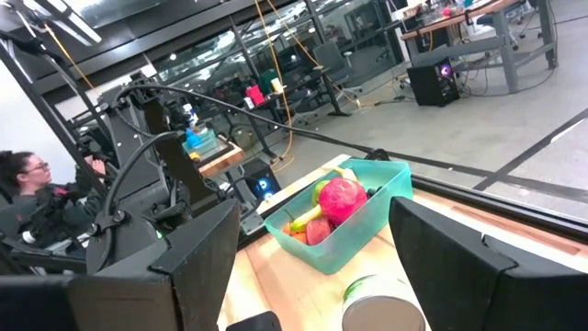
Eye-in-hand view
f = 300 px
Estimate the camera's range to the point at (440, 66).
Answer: approx. 318 centimetres
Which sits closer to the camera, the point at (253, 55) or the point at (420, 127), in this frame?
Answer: the point at (420, 127)
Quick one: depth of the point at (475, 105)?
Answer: approx. 295 centimetres
